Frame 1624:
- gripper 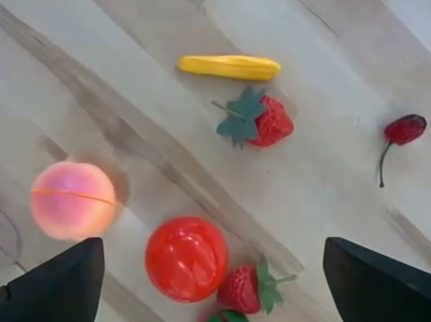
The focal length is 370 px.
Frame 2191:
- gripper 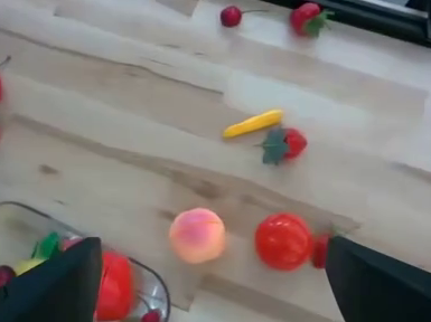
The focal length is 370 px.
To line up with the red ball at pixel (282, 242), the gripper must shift right.
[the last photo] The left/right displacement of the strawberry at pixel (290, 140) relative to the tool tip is 88 millimeters right.
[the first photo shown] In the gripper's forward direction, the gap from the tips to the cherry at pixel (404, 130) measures 139 millimeters.
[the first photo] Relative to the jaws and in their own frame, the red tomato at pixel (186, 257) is 12 millimeters left, 62 millimeters down and 101 millimeters forward.
